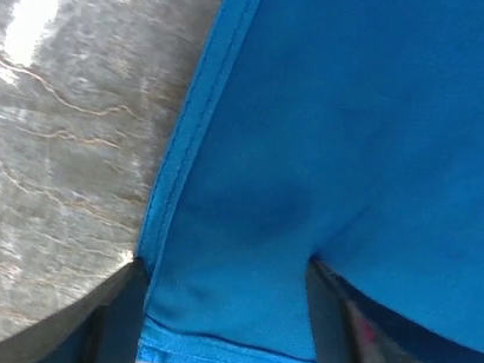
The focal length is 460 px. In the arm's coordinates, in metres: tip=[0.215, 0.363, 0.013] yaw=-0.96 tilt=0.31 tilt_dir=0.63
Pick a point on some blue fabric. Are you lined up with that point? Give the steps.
Blue fabric: pixel (395, 117)
Spot straight below the gripper: (223, 269)
Error right in the image ≈ 0.046 m
Error up in the image ≈ 0.051 m
Image right, in the arm's axes = (cos(yaw), sin(yaw)) = (cos(-0.96), sin(-0.96)) = (0.574, -0.819)
Image up, in the arm's axes = (-sin(yaw), cos(yaw)) = (0.819, 0.574)
Move = error right × image right + error up × image up = 0.046 × (0.574, -0.819) + 0.051 × (0.819, 0.574) = (0.068, -0.008) m
Target = tip + move = (0.215, 0.363) + (0.068, -0.008) = (0.283, 0.355) m
Distance to move = √(0.068² + (-0.008)²) = 0.068 m
Lined up (within 0.02 m)? 0.068 ≥ 0.02, so no
